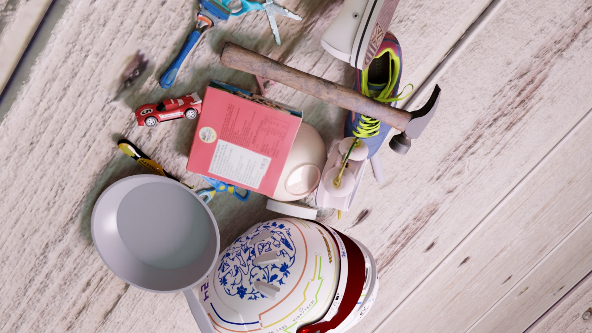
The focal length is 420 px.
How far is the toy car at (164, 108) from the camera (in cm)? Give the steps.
Opposite edges: (136, 118), (201, 102)
Physical size ≈ 9.5 cm
Size in pixels = √((201 - 136)² + (118 - 102)²) = 67 px
Depth = focal length · physical size / size in pixels = 420 · 9.5 / 67 = 59.6 cm
